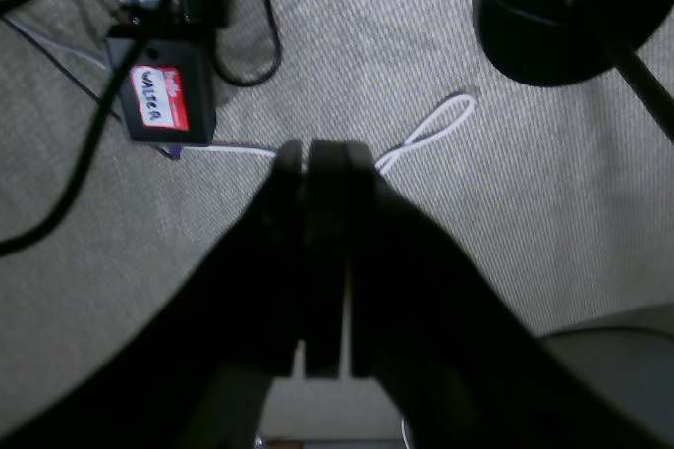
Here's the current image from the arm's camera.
Query: is the labelled black box at pixel (162, 98) thinner than 7 centimetres across
Reply YES or NO.
Result: NO
